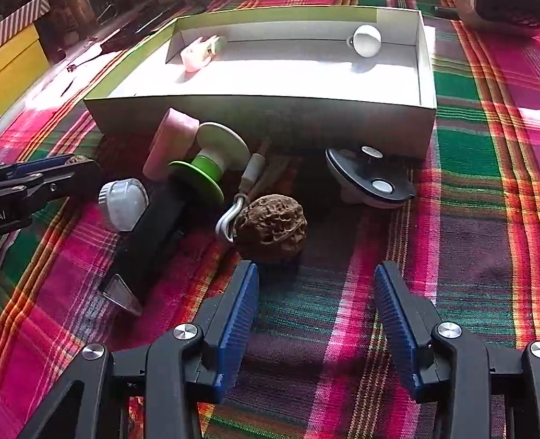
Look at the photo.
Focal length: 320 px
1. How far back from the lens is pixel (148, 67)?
about 0.265 m
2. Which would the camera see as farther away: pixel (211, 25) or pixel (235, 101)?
pixel (211, 25)
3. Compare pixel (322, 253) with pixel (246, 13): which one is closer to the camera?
pixel (322, 253)
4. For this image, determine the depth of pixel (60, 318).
about 0.146 m
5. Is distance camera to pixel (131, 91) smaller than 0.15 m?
no
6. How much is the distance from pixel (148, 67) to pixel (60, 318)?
about 0.230 m
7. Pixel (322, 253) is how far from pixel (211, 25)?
about 0.261 m
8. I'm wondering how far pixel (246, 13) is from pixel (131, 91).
about 0.128 m
